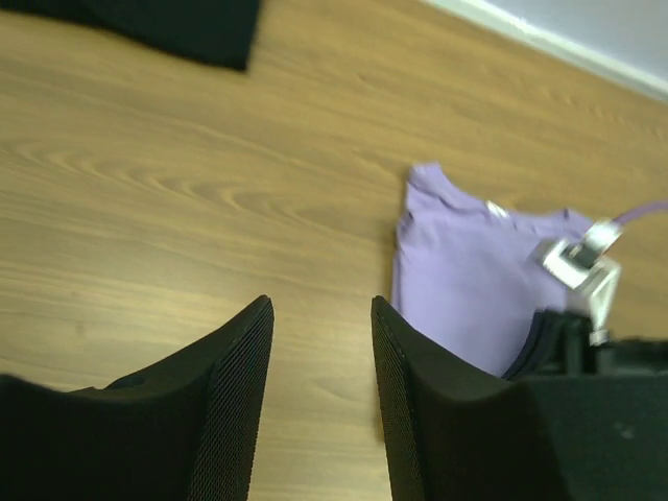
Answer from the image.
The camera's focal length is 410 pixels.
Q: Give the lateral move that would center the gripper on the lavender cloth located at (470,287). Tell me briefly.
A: Measured left/right from the fingertips, the lavender cloth located at (470,287) sits 5.5in right.
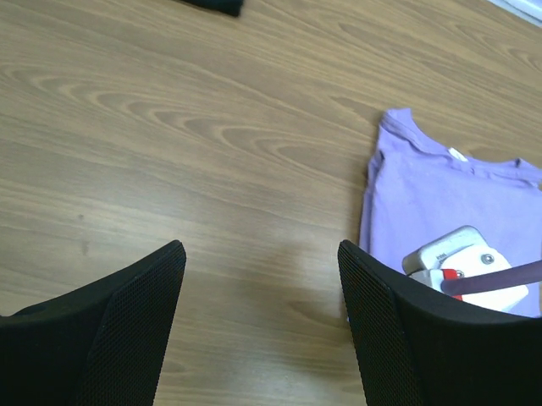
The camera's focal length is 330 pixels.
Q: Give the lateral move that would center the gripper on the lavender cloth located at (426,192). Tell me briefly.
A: Measured left/right from the fingertips, the lavender cloth located at (426,192) sits 6.9in right.
